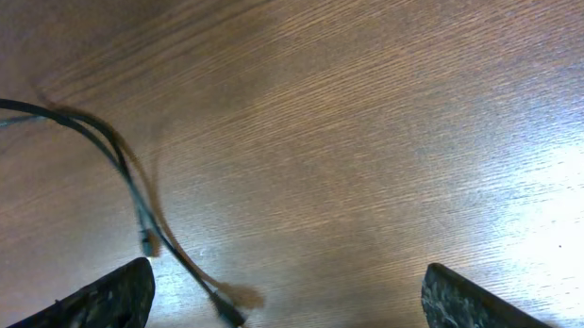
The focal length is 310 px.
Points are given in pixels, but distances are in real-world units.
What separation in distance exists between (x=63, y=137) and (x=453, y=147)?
371mm

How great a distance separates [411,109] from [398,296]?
0.157m

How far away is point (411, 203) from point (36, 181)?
1.317 feet

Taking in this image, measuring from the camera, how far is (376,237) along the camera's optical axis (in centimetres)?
25.2

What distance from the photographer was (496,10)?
194mm

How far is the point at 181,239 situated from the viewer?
30.8cm

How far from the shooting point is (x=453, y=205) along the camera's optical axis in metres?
0.229

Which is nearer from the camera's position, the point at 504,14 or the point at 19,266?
the point at 504,14

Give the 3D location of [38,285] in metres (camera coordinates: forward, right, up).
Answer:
(0.393, -0.330, -0.158)

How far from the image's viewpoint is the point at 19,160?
346 mm

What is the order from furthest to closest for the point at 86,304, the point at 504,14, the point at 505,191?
the point at 505,191, the point at 504,14, the point at 86,304

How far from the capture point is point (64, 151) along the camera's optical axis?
323 millimetres

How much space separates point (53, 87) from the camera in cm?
30.7

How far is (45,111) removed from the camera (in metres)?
0.317

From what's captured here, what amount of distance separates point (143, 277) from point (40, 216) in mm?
375

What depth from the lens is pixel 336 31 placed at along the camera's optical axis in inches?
8.74

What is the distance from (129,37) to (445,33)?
0.842 ft

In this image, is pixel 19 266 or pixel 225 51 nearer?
pixel 225 51

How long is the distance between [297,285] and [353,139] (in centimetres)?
14.6

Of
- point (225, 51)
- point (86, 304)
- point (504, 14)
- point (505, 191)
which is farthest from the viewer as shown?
point (225, 51)

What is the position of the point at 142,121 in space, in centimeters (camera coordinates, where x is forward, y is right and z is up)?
(28.7, -14.0, 4.0)

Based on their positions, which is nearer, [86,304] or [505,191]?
[86,304]

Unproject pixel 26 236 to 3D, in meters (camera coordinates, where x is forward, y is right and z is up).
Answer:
(0.375, -0.329, -0.090)
